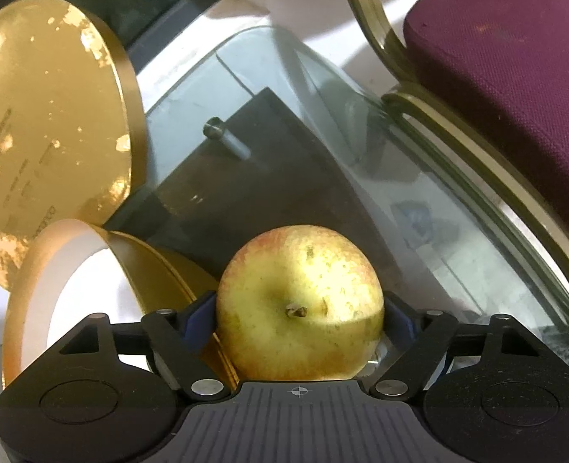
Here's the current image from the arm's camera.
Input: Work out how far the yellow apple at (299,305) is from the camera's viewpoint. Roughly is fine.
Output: 10 centimetres or so.
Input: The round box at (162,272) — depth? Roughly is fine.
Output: About 17 centimetres.
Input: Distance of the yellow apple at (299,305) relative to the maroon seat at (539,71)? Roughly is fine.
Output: Straight line: 23 centimetres.
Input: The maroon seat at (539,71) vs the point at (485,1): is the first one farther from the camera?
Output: No
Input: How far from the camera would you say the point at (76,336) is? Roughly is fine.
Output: Approximately 7 centimetres.
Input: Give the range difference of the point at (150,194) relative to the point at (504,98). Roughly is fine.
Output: About 17 centimetres.
